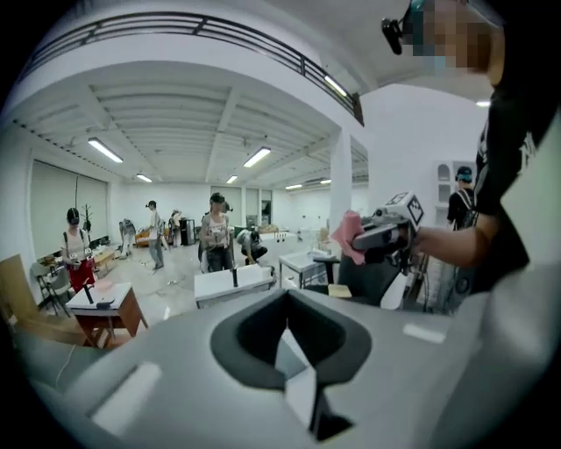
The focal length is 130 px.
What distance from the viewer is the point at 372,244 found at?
21.9 centimetres

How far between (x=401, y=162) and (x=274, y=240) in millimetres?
3758

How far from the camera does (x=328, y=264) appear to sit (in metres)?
1.20

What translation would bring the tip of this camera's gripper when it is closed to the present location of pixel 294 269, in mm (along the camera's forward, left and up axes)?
(1459, -120, -521)

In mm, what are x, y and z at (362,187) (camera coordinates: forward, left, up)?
(4761, -3124, 1445)

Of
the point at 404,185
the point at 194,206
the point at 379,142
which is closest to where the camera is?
the point at 404,185

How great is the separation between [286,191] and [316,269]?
550.7 centimetres

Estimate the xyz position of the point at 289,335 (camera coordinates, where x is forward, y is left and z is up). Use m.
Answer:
(0.446, -0.021, -0.462)

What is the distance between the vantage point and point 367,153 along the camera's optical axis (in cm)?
242.1

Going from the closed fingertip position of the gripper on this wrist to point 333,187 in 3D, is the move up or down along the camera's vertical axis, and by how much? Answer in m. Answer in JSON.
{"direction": "up", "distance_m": 0.618}

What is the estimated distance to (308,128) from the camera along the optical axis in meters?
2.18

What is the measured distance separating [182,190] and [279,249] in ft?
16.59

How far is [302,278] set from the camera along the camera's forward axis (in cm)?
152.8

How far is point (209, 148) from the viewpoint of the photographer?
2.74 metres

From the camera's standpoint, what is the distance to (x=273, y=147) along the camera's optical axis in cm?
302.9

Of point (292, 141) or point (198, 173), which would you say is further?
point (198, 173)

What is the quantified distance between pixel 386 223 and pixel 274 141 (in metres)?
3.12

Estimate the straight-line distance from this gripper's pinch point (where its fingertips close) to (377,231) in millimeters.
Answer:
206

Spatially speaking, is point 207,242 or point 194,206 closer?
point 207,242

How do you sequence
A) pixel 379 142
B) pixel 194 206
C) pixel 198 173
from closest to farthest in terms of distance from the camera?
pixel 379 142 → pixel 198 173 → pixel 194 206

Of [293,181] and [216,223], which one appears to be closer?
[216,223]

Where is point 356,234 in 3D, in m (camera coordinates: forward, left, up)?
(0.230, -0.134, -0.022)

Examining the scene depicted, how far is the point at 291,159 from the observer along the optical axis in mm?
3510

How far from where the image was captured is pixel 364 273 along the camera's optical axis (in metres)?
0.95

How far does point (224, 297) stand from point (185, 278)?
7.613 feet

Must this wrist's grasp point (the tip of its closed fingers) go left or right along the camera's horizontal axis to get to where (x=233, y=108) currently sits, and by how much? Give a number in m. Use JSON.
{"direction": "left", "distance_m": 0.672}

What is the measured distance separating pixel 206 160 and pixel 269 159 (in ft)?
6.40
